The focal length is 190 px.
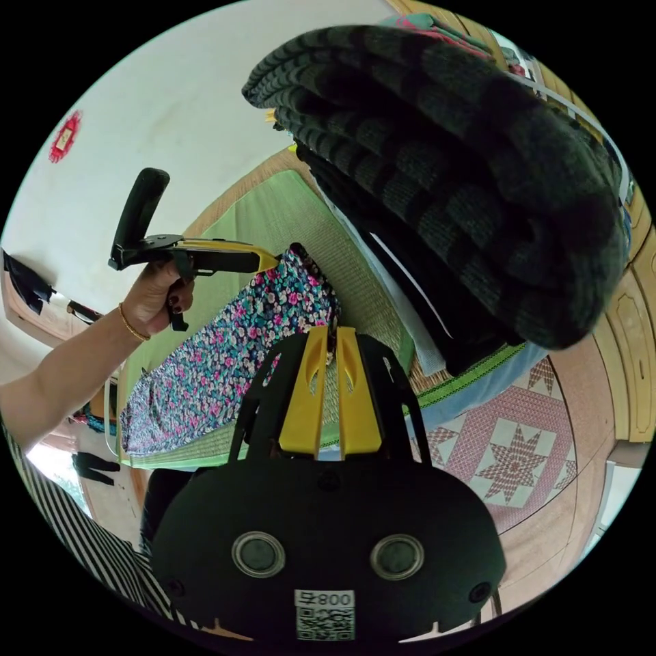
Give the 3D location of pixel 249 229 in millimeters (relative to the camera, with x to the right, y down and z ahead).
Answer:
(-218, -278, 450)

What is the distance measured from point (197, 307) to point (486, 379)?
0.615 meters

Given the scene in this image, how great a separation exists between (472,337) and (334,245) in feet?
0.836

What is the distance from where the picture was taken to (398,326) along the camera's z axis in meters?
0.219

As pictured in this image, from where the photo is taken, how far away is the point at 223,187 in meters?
0.691

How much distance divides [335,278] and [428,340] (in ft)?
0.531

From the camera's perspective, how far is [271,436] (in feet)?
0.200

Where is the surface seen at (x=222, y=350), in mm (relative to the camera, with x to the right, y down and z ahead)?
(-200, 31, 327)

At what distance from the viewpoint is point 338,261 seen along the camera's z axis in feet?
0.950

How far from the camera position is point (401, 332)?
0.707 ft

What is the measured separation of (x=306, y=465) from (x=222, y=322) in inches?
14.27

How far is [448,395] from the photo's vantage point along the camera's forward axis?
0.588 ft

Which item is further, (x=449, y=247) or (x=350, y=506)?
(x=449, y=247)

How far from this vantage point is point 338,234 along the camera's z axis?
12.19 inches

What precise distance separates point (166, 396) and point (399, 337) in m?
0.571

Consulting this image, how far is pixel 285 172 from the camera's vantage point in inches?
19.68

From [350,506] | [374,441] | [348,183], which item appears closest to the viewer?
[350,506]

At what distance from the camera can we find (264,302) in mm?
296

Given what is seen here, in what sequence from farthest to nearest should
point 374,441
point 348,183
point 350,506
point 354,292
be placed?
point 354,292 > point 348,183 > point 374,441 > point 350,506

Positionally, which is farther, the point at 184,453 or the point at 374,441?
the point at 184,453

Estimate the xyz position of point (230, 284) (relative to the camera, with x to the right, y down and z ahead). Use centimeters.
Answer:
(-22.6, -11.2, 39.8)

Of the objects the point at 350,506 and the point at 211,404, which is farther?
the point at 211,404

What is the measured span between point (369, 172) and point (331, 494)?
0.139 metres
